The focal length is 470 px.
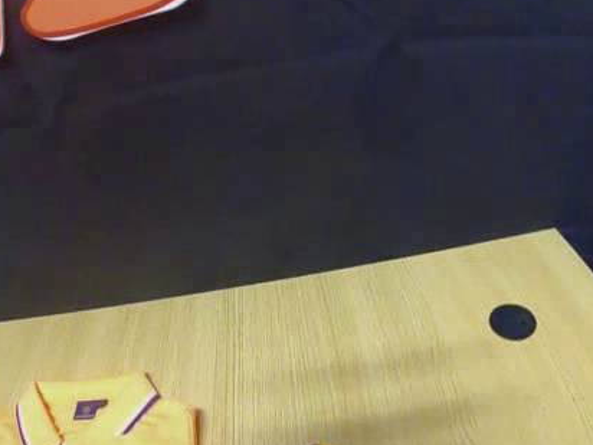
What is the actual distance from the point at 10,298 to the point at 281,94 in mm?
483

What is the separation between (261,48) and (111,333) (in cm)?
42.4

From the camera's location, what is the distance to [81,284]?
0.552 m

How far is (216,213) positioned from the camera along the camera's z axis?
0.502 m

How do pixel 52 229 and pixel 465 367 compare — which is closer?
pixel 465 367

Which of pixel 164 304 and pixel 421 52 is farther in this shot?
pixel 164 304

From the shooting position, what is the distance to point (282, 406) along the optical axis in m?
0.415

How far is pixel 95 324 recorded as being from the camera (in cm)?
55.8

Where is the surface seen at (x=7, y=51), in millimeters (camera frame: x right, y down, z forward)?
(-245, -186, 334)

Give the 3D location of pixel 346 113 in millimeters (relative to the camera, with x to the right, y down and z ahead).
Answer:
(51, -118, 435)

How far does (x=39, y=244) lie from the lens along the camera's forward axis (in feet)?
1.629

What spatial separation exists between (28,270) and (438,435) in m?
0.527

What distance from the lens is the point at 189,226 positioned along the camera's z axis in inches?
20.11

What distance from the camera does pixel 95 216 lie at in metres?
0.483

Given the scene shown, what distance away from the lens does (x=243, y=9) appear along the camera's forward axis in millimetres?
352

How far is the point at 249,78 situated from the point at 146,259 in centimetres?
28.2

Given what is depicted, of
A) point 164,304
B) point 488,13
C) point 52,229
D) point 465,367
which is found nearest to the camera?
point 488,13

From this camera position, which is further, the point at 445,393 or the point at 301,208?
the point at 301,208

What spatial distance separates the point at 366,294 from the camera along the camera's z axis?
542 millimetres

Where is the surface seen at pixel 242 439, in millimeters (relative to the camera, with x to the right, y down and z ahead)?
(-40, 226, 383)

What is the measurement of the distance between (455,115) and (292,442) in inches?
15.25

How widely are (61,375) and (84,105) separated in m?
0.361

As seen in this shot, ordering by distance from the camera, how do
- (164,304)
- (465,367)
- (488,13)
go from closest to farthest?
(488,13)
(465,367)
(164,304)
